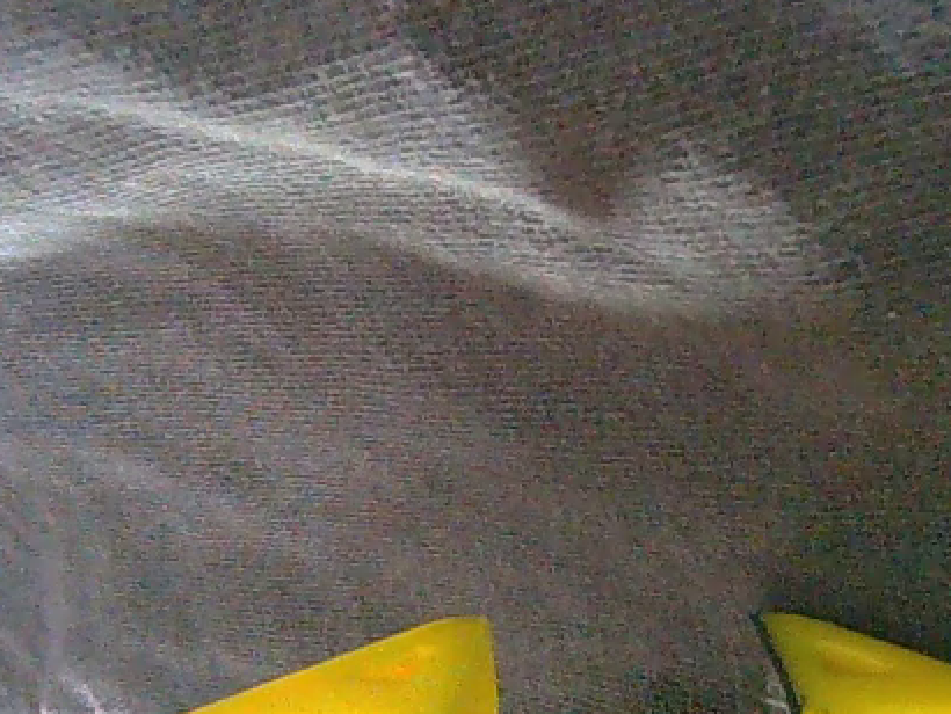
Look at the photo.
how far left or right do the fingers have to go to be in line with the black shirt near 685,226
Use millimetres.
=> right by 4
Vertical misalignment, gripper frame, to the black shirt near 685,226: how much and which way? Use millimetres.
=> up by 50
